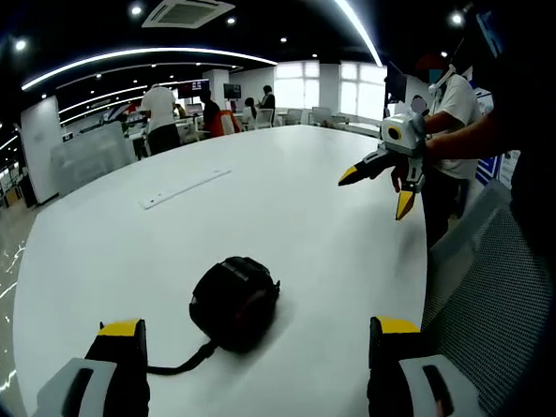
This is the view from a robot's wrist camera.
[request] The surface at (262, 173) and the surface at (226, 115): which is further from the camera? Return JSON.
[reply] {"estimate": "surface at (226, 115)"}
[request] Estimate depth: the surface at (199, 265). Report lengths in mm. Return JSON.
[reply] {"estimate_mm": 267}
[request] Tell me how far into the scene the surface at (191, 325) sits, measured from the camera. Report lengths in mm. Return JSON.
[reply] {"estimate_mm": 183}
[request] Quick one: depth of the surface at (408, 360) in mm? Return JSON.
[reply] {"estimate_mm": 138}
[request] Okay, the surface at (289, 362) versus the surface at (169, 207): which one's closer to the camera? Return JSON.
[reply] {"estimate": "surface at (289, 362)"}
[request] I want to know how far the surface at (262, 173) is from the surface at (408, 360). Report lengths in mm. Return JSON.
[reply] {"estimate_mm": 561}
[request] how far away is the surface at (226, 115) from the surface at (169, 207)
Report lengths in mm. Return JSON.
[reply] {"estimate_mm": 3116}
